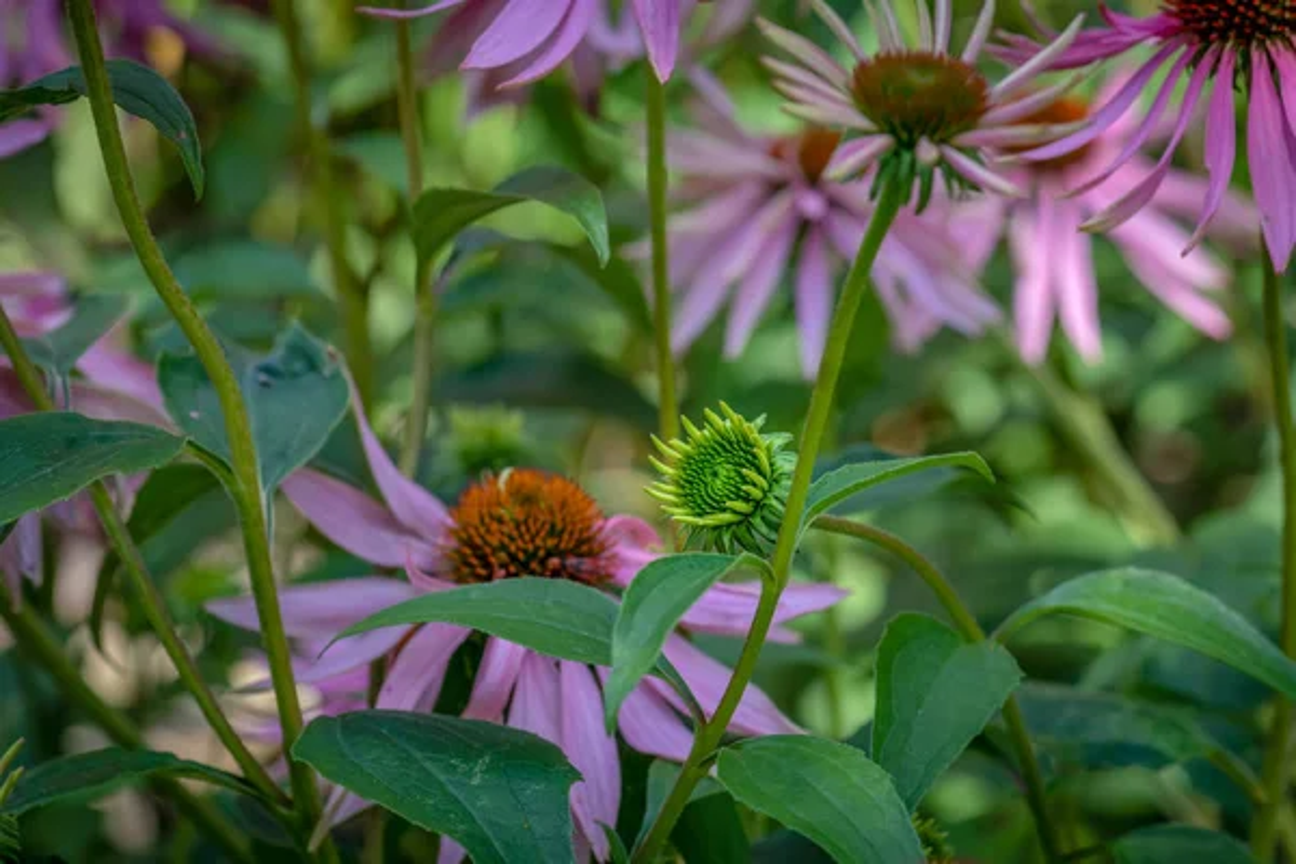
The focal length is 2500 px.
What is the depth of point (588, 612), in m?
0.375
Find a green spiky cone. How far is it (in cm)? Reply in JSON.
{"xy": [724, 482], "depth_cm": 37.6}
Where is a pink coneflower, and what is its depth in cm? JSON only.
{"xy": [508, 670], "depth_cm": 41.3}
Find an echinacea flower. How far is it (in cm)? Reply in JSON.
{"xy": [798, 238], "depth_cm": 60.8}
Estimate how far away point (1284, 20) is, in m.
0.432
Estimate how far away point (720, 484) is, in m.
0.376
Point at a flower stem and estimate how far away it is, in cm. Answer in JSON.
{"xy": [1286, 554], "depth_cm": 44.4}
